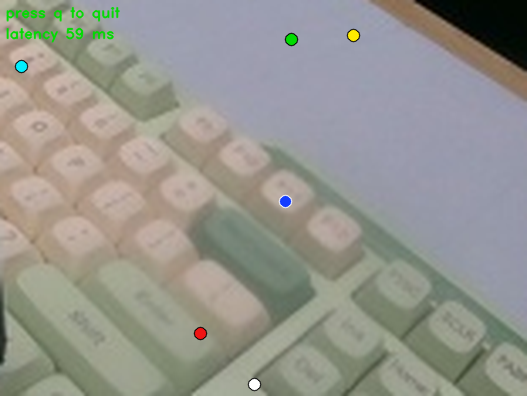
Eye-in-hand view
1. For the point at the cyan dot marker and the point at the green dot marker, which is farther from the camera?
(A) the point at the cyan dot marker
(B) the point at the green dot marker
(B) the point at the green dot marker
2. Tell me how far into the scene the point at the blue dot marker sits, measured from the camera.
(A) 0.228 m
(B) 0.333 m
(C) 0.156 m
(A) 0.228 m
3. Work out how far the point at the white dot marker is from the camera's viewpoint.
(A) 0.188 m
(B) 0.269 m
(A) 0.188 m
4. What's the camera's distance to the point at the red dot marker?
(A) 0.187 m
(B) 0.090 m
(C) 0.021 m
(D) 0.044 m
(A) 0.187 m
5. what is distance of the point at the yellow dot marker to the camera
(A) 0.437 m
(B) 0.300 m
(A) 0.437 m
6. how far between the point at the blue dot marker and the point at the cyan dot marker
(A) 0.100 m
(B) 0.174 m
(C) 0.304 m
(A) 0.100 m
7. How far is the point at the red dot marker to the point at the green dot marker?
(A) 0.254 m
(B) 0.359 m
(A) 0.254 m
